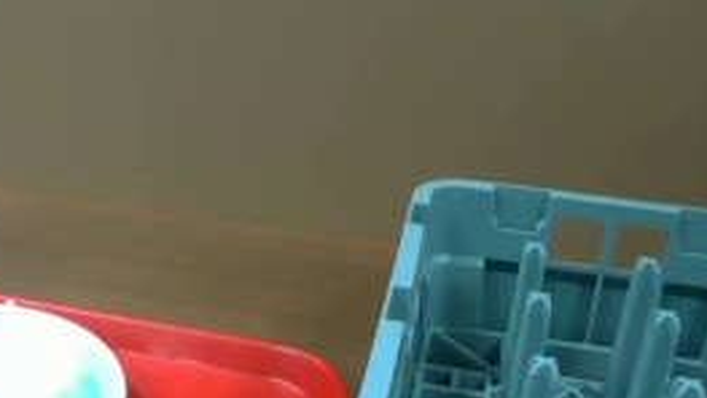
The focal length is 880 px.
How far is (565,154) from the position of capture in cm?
59.5

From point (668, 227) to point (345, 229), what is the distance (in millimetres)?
255

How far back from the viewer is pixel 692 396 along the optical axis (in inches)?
12.18

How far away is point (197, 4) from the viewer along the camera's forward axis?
0.606 metres

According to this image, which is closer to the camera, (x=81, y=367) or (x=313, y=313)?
(x=81, y=367)

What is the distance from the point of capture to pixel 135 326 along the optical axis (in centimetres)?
46.8

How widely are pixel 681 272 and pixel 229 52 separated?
33.3cm

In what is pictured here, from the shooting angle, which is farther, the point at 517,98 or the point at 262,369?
the point at 517,98

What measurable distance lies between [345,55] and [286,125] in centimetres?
6.6

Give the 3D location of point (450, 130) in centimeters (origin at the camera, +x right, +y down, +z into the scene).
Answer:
(6.6, -4.6, 60.4)

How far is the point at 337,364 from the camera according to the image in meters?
0.475

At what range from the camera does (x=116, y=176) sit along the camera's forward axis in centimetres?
65.9

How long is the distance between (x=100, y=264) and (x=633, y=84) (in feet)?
1.195

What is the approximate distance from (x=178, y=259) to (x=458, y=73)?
0.224m

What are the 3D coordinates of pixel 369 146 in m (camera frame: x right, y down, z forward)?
(0.011, -0.036, 0.618)

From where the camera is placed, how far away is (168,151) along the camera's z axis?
0.647 metres

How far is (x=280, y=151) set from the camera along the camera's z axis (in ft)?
2.070

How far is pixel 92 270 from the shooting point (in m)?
0.561

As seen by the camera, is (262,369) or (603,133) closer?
(262,369)

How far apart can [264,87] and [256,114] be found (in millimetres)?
21

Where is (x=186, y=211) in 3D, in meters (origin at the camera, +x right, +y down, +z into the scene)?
(-0.126, 0.010, 0.657)
